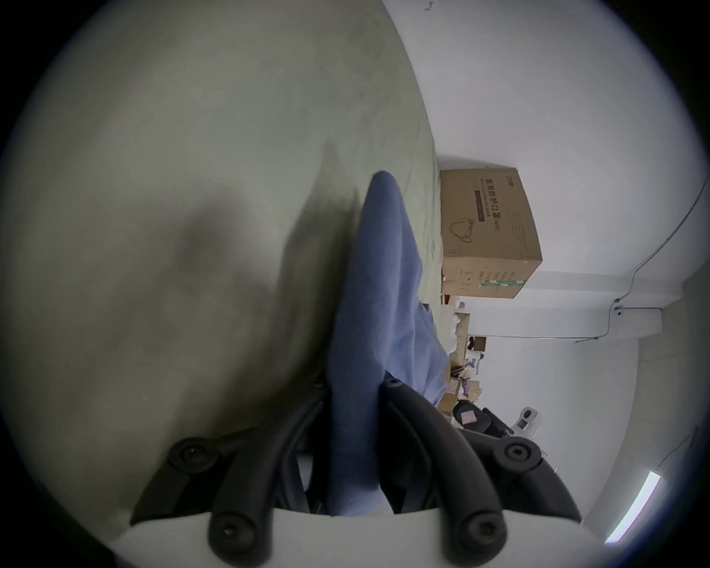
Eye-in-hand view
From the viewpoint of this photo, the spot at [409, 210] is 0.8ft away.
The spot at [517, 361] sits 7.2ft from the camera.
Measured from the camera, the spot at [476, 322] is 8.6ft away.
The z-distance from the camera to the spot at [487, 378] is 7.5ft.
